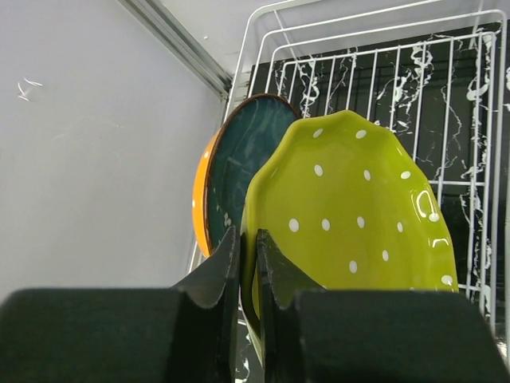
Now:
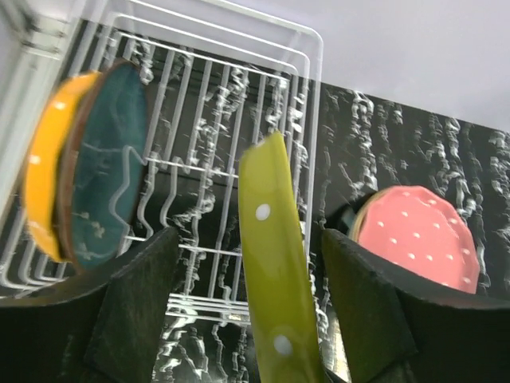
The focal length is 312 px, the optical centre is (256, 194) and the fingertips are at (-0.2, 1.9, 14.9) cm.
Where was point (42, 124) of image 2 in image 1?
[196, 177]
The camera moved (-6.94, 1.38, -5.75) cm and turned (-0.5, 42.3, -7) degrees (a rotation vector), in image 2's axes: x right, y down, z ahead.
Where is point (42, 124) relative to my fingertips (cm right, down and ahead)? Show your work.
Same point in image 1: (196, 177)
Lens distortion: small
Corrected for the turn = (196, 177) rotated by (0.5, -42.3, 7) degrees = (-154, 130)
Disparity in x = -154 − 42 = -196 px
Pixels from centre = -154 − 256 = -410 px
Depth = (focal length × move right − pixels from centre × move ahead) ÷ disparity = (312 × (-6.94) − (-410) × (-5.75)) ÷ (-196) = (-2165.28 − 2357.5) ÷ (-196) = -4522.78 ÷ (-196) = 23.1 cm
Right of the camera ≈ -16.1 cm
Down from the camera ≈ -5.3 cm
Offset = (right, down, depth) − fingertips = (-16.1, -5.3, 23.1) − (-0.2, 1.9, 14.9) = (-15.9, -7.2, 8.2) cm
Between the fingers? no
